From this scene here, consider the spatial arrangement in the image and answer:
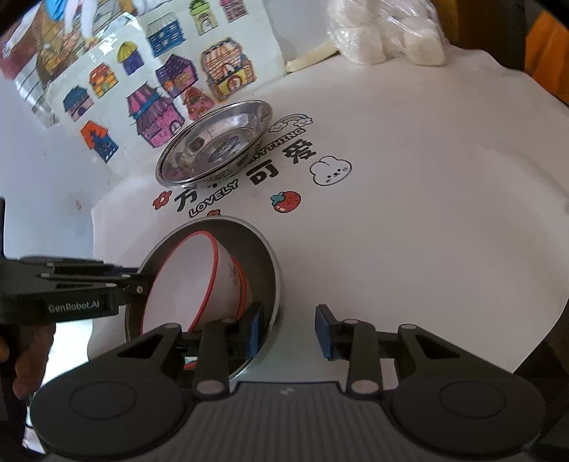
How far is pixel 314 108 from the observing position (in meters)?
0.322

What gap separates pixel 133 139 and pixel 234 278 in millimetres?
381

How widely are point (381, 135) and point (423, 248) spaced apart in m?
0.144

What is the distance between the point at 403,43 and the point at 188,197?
409 millimetres

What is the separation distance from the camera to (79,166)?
0.333 m

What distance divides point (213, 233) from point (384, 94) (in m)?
0.295

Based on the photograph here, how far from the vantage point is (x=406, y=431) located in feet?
0.127

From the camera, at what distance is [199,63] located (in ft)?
1.086

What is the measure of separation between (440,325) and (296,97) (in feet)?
1.166

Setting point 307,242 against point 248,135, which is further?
point 248,135

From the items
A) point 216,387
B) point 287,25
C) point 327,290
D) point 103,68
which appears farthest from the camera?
point 287,25

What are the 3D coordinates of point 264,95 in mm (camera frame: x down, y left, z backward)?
(-246, 38, -378)

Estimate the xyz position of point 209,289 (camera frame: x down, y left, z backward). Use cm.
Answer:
(2.0, 3.7, -11.9)

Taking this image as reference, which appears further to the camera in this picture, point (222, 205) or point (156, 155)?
point (156, 155)

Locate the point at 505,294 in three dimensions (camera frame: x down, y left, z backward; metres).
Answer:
(0.034, -0.156, -0.139)

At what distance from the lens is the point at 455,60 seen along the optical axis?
0.302 m

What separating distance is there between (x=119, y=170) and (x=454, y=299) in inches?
19.80

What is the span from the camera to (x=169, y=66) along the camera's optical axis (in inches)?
12.15

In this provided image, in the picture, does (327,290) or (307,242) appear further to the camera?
(307,242)

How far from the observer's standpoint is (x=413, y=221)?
0.195 meters

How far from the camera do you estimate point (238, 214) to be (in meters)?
0.258

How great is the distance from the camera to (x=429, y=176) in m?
0.211

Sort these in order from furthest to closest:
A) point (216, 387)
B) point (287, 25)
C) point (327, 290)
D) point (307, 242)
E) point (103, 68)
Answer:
point (287, 25) → point (103, 68) → point (307, 242) → point (327, 290) → point (216, 387)
